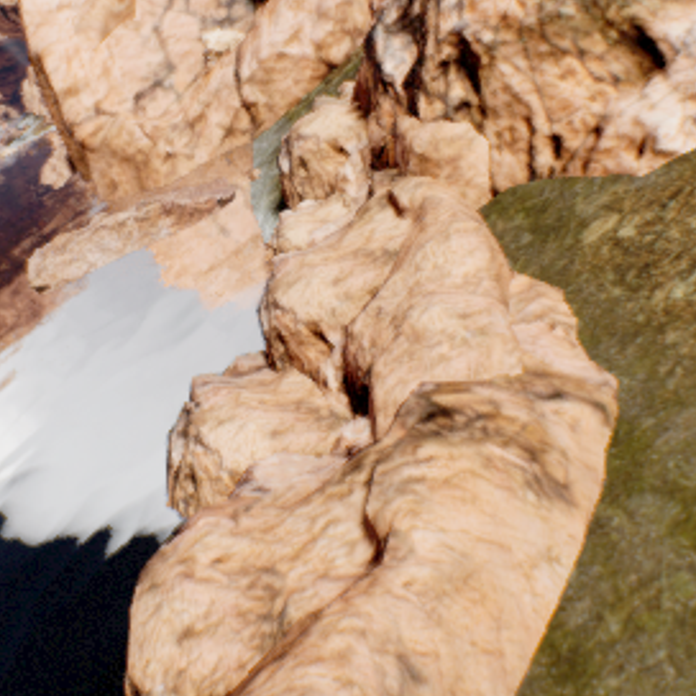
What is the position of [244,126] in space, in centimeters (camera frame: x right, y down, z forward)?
(-740, -1568, 5548)

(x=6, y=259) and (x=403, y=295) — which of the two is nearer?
(x=403, y=295)

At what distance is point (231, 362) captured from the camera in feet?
97.5

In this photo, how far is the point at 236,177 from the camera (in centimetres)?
4922

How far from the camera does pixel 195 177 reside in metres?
53.6

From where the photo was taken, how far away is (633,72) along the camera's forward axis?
23418mm

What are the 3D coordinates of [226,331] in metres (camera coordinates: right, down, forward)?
(-4.89, -0.78, 31.98)

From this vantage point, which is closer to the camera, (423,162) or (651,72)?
(651,72)

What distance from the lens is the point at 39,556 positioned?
24.6 meters

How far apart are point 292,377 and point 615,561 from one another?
40.3 feet

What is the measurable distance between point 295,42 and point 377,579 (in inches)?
1826

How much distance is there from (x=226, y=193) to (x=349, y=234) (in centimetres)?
2075

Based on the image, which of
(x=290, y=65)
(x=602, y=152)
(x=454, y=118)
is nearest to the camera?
(x=602, y=152)

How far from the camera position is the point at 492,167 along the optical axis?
86.1 feet

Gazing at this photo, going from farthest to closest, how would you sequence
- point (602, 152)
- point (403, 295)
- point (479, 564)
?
point (602, 152), point (403, 295), point (479, 564)

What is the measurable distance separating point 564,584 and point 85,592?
530 inches

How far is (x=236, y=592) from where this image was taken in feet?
47.1

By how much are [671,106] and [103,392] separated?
2228cm

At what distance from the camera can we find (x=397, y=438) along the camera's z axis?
49.8 ft

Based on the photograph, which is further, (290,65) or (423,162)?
(290,65)

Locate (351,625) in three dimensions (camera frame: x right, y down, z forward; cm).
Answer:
(-4, 356, 1155)

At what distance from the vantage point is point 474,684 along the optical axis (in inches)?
486

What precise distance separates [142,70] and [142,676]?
183ft
